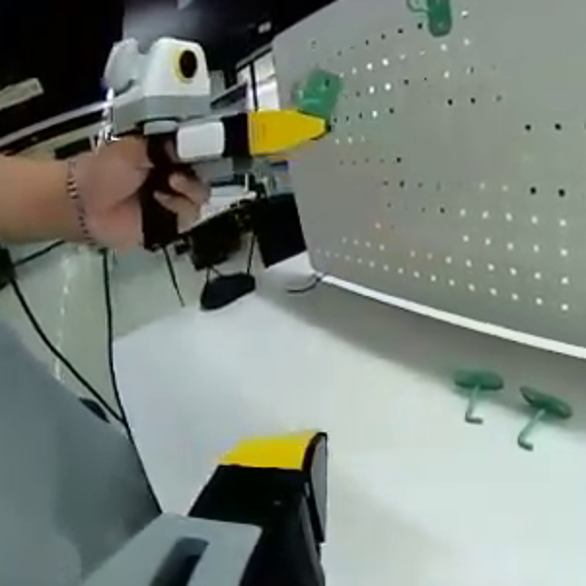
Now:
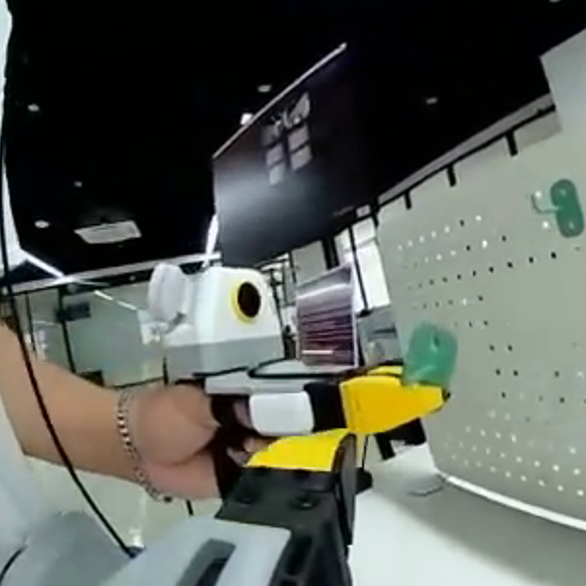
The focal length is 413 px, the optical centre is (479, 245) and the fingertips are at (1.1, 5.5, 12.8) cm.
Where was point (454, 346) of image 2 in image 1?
[337, 94]
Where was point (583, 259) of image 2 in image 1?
[454, 64]
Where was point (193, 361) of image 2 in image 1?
[138, 112]
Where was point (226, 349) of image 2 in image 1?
[165, 102]
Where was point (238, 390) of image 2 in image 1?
[169, 129]
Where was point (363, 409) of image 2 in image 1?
[264, 135]
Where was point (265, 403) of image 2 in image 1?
[189, 136]
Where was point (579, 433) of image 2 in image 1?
[454, 242]
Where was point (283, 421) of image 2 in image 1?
[202, 147]
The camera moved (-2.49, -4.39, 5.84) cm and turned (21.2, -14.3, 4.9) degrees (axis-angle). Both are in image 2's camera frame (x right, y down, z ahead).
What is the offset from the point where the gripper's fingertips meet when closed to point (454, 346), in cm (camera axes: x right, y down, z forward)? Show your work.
Match in image 1: (337, 94)
Lens distortion: too large to triangulate
Estimated depth ~ 19.9 cm
Right of the camera = (x - centre x) * depth / focal length = (454 - 479) * 19.9 / 413 = -1.2 cm
Down from the camera = (y - centre y) * depth / focal length = (346 - 245) * 19.9 / 413 = 4.9 cm
Offset = (right, down, depth) - fingertips = (-1.2, 4.9, 19.9) - (1.1, 5.5, 12.8) = (-2.3, -0.6, 7.1) cm
Between the fingers? no
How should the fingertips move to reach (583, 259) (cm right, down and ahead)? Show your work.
Match in image 1: (454, 64)
Lens distortion: too large to triangulate
Estimated depth ~ 31.5 cm
Right of the camera ~ 8.1 cm
Down from the camera ~ 1.1 cm
Offset = (right, down, depth) - fingertips = (8.1, 1.1, 31.5) - (1.1, 5.5, 12.8) = (7.0, -4.4, 18.7) cm
Between the fingers? no
